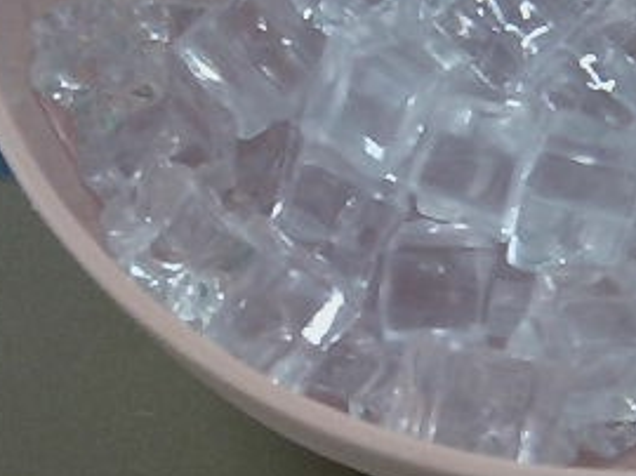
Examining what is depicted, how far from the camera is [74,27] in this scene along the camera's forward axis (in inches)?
8.20

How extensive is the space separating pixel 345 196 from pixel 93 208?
0.158 feet

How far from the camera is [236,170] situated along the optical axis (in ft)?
0.69

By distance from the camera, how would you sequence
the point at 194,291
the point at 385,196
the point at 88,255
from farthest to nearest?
1. the point at 385,196
2. the point at 194,291
3. the point at 88,255

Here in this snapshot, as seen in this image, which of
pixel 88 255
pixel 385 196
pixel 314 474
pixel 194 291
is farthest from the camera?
pixel 314 474

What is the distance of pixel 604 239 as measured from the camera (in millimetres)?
203

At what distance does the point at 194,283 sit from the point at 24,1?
62mm

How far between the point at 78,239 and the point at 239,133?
63 mm

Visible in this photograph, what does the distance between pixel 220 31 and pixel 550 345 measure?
0.09 m

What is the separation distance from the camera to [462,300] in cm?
20.2

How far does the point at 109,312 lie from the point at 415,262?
0.290ft

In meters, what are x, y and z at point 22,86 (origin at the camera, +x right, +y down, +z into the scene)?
(-0.050, -0.026, 0.189)

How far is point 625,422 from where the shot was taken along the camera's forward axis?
0.19 m

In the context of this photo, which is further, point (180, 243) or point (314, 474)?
point (314, 474)

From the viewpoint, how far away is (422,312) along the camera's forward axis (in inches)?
7.90

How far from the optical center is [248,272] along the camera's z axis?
19.0cm

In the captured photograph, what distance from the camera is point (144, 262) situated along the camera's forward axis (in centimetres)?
18.3

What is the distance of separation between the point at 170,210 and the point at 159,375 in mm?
72

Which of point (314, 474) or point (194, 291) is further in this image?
point (314, 474)

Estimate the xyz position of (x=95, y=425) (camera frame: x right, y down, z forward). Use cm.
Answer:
(-5.0, 4.2, 24.6)

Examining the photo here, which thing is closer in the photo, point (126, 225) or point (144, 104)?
point (126, 225)

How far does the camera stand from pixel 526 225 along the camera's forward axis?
205mm

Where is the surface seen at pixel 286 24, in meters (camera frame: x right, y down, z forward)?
(-0.006, -0.042, 0.223)
